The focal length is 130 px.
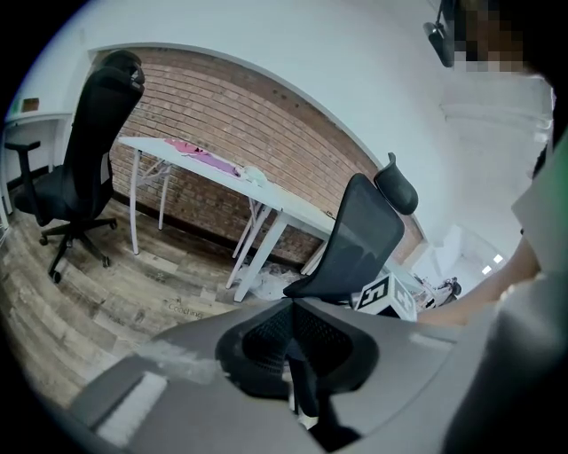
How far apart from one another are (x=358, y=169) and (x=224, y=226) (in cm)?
135.0

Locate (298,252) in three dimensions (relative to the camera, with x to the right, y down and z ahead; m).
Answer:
(0.103, 0.202, 1.484)

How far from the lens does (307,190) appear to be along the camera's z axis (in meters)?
1.134

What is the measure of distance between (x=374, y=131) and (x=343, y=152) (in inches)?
12.60

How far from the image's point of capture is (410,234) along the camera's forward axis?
1800 mm

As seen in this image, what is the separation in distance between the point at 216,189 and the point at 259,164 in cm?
39.8

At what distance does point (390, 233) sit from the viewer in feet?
1.899

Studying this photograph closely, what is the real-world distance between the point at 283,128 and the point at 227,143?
428 mm

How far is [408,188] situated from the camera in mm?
502

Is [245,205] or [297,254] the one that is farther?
[297,254]

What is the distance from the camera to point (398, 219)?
0.580 meters

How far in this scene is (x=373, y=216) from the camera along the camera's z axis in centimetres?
50.2

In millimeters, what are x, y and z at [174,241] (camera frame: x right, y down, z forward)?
(-968, 62, 927)

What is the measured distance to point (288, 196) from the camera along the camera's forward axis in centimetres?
86.9

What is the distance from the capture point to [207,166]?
47.7cm

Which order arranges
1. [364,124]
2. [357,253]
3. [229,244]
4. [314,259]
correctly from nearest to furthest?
1. [357,253]
2. [364,124]
3. [229,244]
4. [314,259]

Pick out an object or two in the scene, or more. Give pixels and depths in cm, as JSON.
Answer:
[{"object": "white worktop", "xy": [213, 168], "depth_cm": 49.0}, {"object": "black office chair", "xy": [360, 235], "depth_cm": 50.8}]

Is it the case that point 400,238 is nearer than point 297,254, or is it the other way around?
point 400,238
